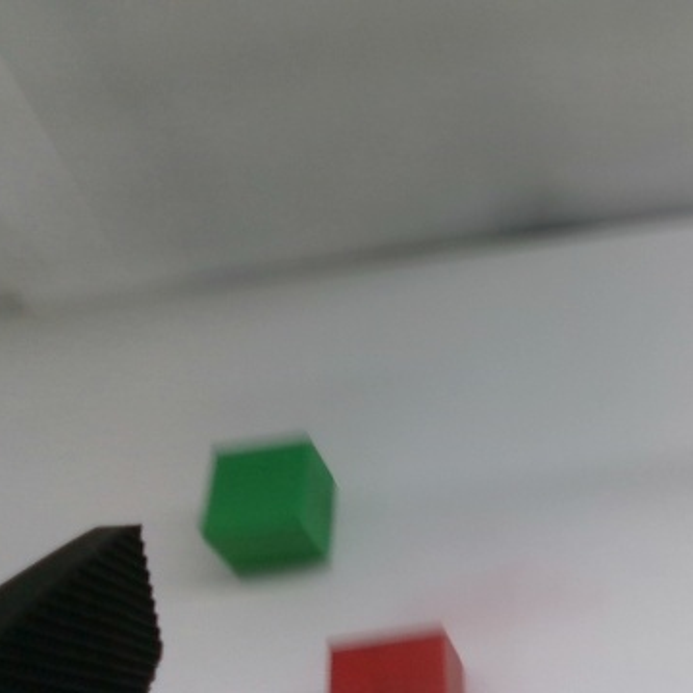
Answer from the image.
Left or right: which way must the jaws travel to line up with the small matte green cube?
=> left
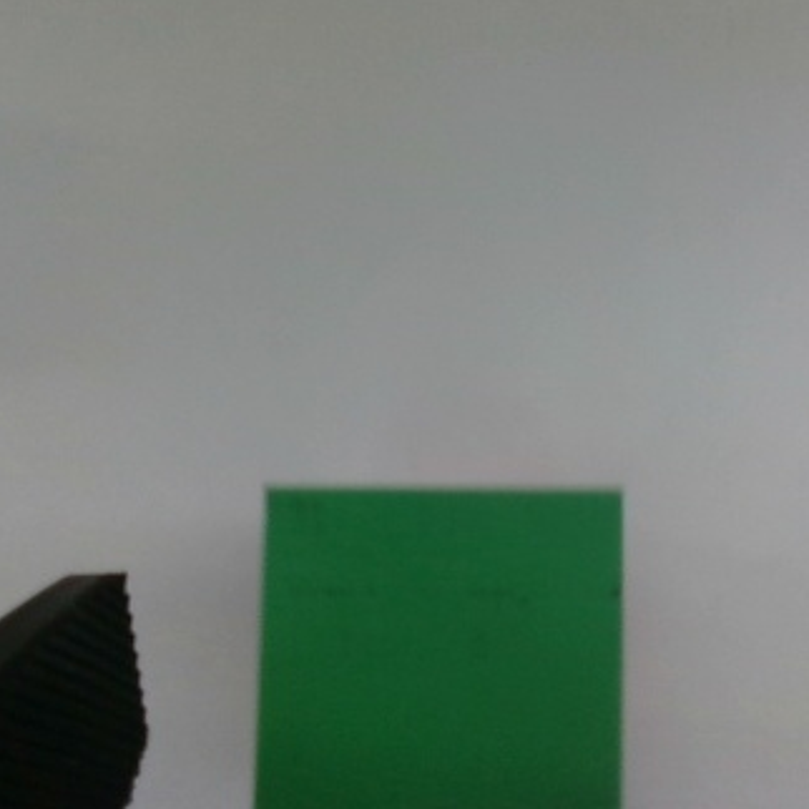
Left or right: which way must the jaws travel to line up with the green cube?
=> left
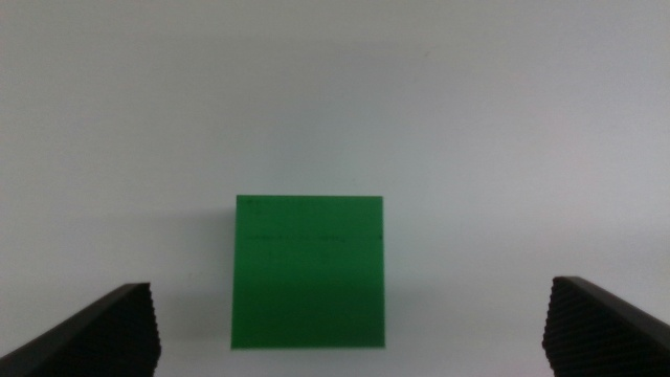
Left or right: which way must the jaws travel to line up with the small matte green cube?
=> left
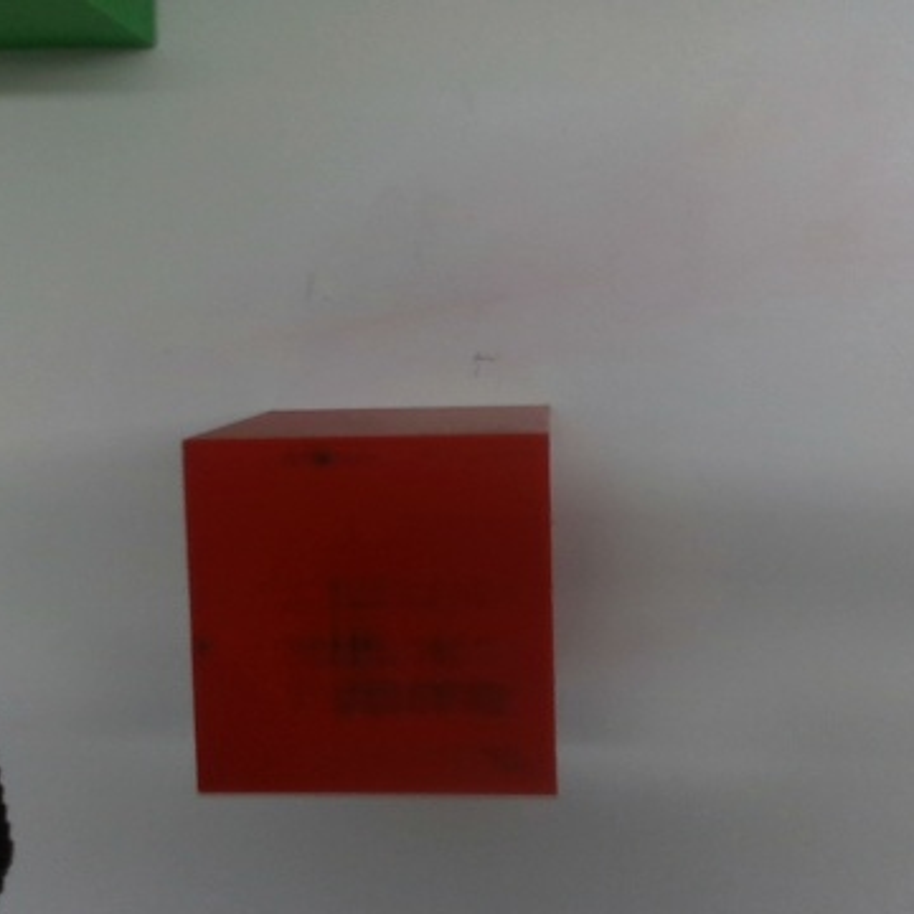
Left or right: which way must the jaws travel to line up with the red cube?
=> left
